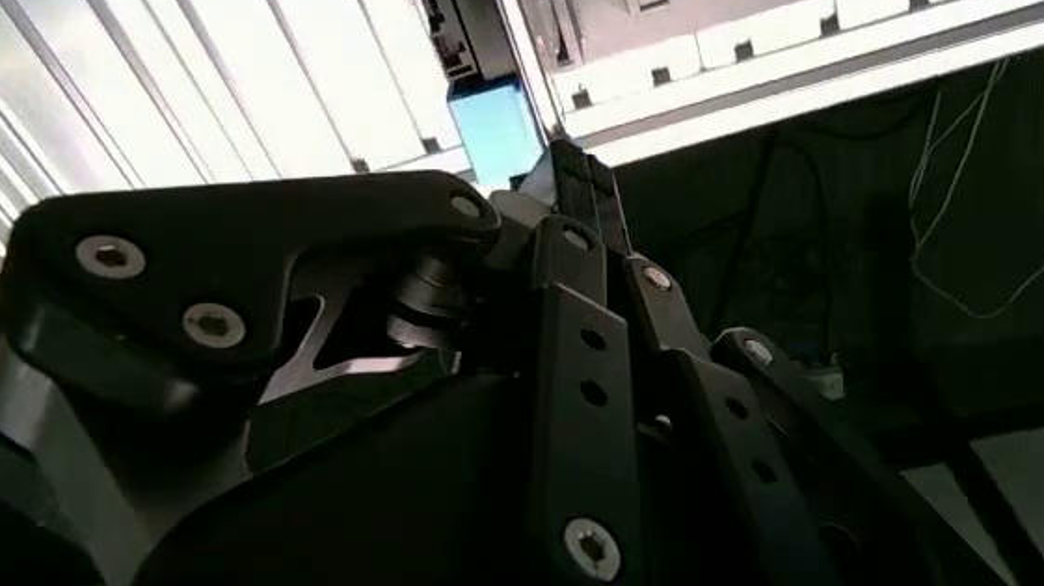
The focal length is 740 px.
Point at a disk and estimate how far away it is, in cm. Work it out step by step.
Location: (494, 133)
Edges: (463, 140), (533, 116)
Span in pixels = √((533 - 463)² + (140 - 116)²) = 74 px
Real span ≈ 2.0 cm
Depth = focal length · real span / span in pixels = 740 · 2.0 / 74 = 20.0 cm
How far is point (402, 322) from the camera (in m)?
0.110
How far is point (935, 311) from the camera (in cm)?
151.3
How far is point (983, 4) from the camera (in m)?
0.333
